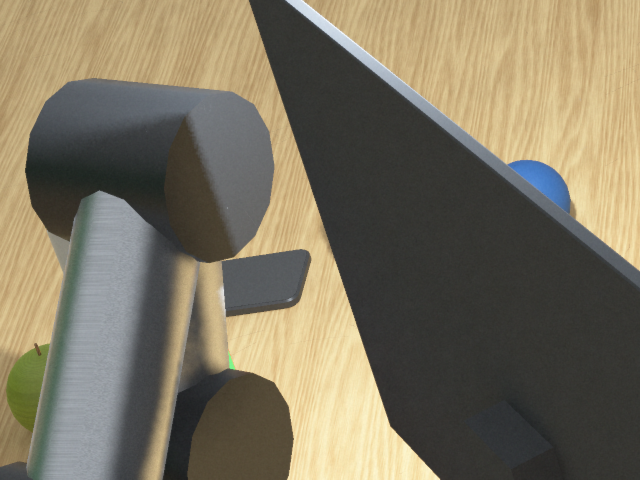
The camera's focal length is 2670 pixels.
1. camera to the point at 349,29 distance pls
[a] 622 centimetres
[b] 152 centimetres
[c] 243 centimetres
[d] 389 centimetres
[c]
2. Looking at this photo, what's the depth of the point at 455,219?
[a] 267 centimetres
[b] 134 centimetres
[b]
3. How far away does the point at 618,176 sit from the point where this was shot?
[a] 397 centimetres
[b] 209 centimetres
[b]
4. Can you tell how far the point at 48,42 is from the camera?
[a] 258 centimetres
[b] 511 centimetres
[a]
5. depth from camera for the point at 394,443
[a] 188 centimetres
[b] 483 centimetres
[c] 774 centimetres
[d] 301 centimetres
[a]
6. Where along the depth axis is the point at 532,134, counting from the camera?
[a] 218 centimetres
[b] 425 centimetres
[a]
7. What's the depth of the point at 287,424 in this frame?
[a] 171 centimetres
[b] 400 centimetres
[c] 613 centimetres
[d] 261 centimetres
[a]
